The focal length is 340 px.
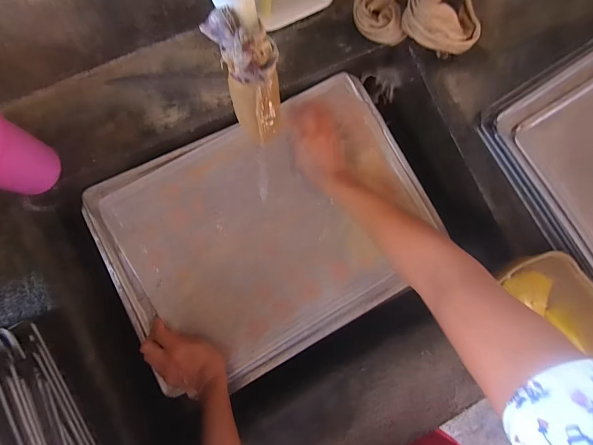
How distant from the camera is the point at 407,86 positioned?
1.922 ft

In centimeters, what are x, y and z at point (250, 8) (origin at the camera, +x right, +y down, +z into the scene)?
(-2.3, -11.0, 17.4)

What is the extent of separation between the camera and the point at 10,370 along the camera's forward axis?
353mm

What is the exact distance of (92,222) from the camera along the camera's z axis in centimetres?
52.0

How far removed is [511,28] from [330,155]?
14.90 inches

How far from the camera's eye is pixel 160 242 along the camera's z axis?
0.525m

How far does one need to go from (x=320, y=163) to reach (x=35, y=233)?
0.433m

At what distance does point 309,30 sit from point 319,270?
38.1 centimetres

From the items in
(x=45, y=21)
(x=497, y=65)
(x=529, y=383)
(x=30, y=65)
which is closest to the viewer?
(x=529, y=383)

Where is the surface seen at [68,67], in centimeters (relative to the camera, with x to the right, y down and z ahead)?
(-33.6, -22.7, 49.8)

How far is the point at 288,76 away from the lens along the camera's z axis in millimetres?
528

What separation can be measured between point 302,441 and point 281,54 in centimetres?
57.5

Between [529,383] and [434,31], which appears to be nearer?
[529,383]

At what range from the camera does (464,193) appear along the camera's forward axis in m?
0.575

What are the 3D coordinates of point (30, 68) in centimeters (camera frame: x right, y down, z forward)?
(-37.0, -21.4, 47.2)

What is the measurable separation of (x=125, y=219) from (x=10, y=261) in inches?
6.29

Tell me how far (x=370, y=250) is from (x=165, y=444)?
0.428 metres

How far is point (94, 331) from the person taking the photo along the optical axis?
485 millimetres

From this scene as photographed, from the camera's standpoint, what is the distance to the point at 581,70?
19.47 inches

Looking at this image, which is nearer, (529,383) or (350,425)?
(529,383)

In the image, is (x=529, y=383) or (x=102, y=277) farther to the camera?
(x=102, y=277)

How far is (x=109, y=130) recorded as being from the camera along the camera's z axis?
498 millimetres

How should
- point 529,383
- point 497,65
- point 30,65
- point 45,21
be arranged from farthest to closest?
point 497,65 > point 30,65 > point 45,21 > point 529,383
